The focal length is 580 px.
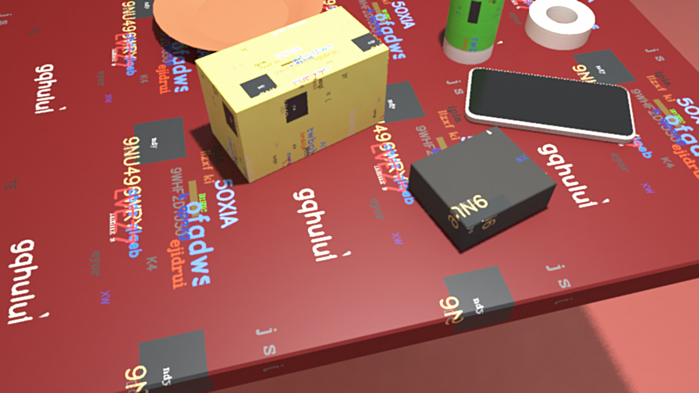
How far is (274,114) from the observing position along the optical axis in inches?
16.77

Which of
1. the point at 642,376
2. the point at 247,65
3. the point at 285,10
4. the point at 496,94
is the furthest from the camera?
the point at 642,376

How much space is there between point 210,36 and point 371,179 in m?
0.24

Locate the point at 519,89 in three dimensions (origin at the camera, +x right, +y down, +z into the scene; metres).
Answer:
(0.152, -0.096, 0.524)

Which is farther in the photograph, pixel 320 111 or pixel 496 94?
pixel 496 94

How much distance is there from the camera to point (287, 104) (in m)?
0.43

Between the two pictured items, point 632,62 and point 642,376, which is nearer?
point 632,62

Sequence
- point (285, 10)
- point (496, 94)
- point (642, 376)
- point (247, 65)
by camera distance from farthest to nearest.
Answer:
point (642, 376), point (285, 10), point (496, 94), point (247, 65)

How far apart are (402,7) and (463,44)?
107mm

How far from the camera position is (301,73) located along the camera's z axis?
0.43 meters

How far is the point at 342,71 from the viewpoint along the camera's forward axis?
436 millimetres

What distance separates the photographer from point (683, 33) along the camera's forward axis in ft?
5.79

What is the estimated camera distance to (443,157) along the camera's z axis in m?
0.44

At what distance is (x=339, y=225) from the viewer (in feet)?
1.43

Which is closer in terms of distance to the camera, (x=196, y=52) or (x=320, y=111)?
(x=320, y=111)

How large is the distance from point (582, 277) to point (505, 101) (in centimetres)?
17.6

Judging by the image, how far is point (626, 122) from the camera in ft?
1.63

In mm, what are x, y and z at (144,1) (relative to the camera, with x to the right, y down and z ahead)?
(-218, -207, 619)

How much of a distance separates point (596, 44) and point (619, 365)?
75.0 centimetres

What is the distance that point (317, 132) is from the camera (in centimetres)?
46.8

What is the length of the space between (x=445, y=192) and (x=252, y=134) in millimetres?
147

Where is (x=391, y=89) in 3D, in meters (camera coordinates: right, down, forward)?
(0.038, -0.098, 0.535)

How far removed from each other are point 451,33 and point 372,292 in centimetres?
27.3
